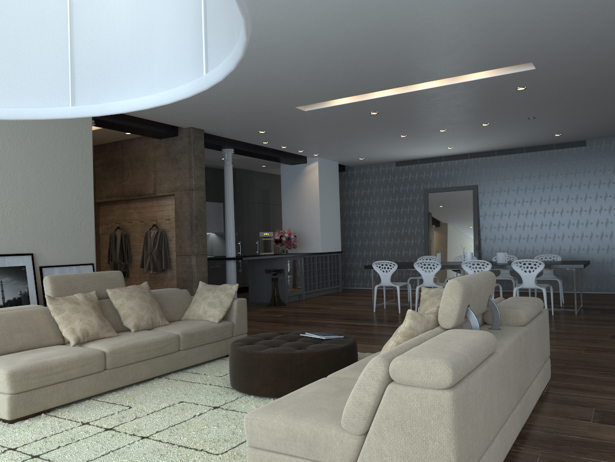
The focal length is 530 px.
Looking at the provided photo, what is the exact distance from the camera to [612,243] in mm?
10211

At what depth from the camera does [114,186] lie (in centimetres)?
916

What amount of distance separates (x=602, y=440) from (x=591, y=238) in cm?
845

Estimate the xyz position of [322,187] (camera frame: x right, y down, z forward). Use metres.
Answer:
(0.32, -0.94, 11.64)

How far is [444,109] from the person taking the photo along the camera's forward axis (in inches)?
299

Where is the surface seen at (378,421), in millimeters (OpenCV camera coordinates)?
(282, 759, 2128)

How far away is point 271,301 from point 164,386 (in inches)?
218

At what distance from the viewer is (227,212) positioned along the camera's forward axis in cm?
961

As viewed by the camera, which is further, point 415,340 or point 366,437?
point 415,340

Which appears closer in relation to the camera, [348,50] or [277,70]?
[348,50]

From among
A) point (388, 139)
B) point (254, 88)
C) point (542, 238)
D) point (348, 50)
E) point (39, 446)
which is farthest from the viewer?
point (542, 238)

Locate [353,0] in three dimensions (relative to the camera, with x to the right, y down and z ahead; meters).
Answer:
(0.35, -1.76, 4.08)

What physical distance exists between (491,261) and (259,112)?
15.3 ft

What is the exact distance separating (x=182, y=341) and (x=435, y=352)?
3.22 meters

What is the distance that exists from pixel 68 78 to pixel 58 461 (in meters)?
2.71

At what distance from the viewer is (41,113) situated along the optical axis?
0.82 meters

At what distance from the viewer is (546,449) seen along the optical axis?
2884mm

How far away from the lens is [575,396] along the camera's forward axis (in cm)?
381

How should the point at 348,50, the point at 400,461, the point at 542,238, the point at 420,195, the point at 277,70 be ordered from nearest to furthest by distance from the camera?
the point at 400,461 < the point at 348,50 < the point at 277,70 < the point at 542,238 < the point at 420,195

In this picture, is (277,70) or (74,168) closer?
(277,70)

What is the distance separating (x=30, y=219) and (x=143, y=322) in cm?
211

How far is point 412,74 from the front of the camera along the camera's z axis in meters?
5.97

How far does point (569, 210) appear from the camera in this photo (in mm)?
10610
